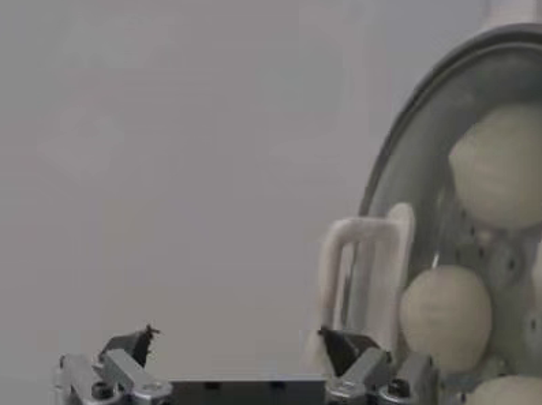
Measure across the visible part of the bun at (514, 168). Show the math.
True size ≈ 7.6 cm
Opposite edges: (514, 105), (514, 229)
Size in the image = 229 - 105 = 124 px
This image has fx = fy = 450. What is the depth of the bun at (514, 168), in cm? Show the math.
Depth = focal length × true size / size in the image = 450 × 7.6 / 124 = 27.6 cm
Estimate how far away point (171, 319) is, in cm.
52.3
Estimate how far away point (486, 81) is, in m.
0.263
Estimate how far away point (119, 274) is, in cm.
52.2
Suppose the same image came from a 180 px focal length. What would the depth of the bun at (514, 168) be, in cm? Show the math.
Depth = focal length × true size / size in the image = 180 × 7.6 / 124 = 11.0 cm
